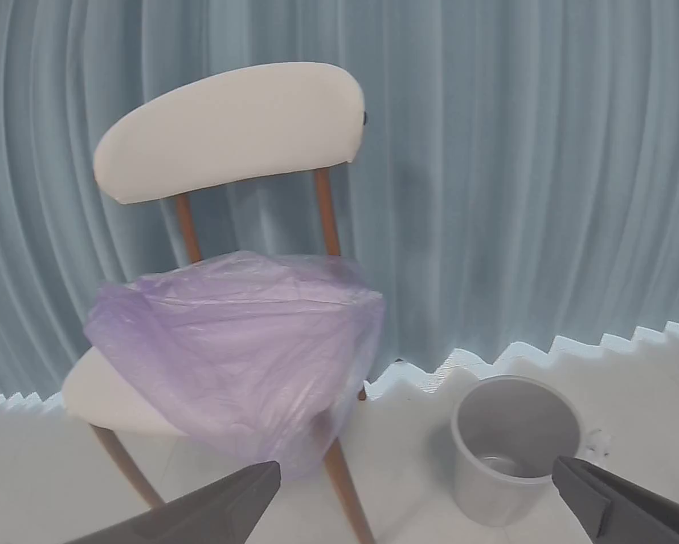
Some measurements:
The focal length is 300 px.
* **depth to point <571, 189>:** 65.2 cm
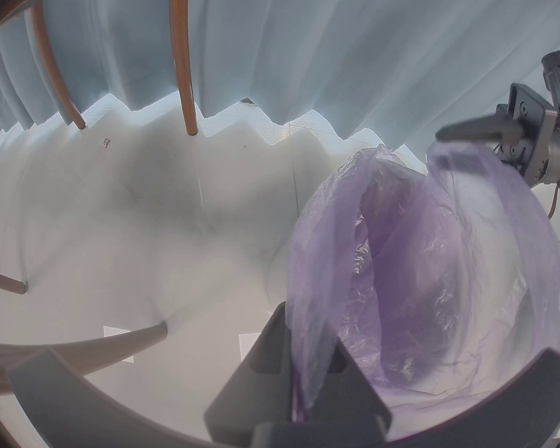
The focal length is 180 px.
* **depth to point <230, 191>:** 37.6 cm
